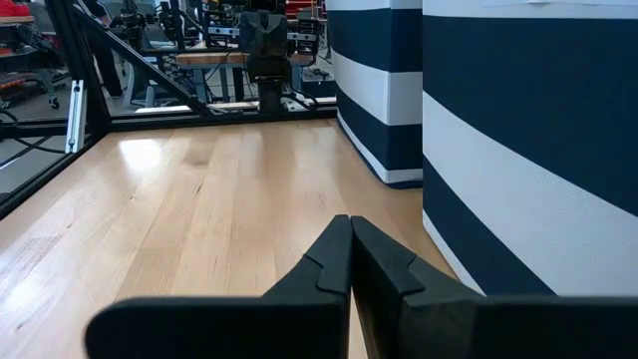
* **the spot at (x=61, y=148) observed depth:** 61.3 centimeters
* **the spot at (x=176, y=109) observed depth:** 76.4 centimeters
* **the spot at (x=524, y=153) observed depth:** 18.7 centimeters
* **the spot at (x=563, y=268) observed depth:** 17.1 centimeters
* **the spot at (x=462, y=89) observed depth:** 24.2 centimeters
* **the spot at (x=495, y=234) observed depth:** 22.7 centimeters
